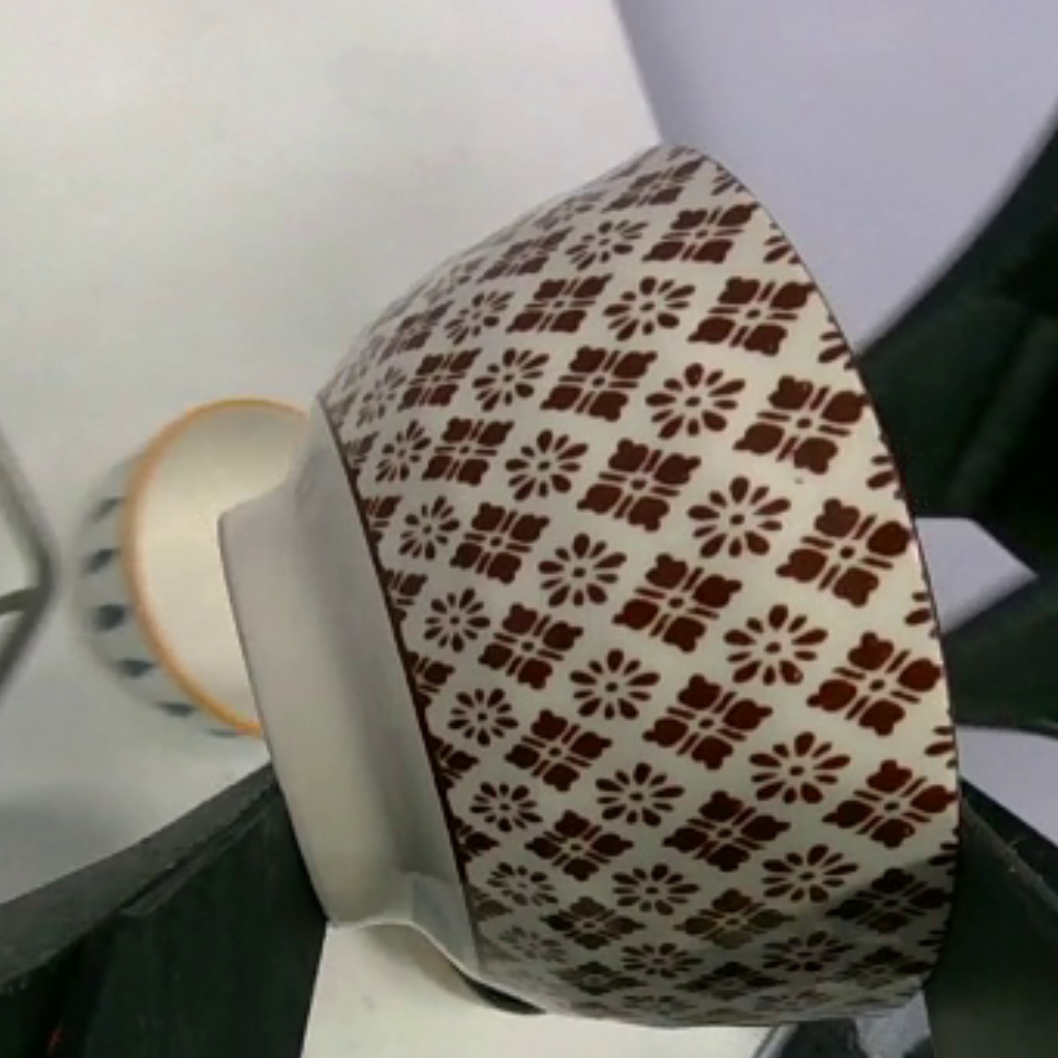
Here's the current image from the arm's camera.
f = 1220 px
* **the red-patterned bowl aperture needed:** 6.7 cm
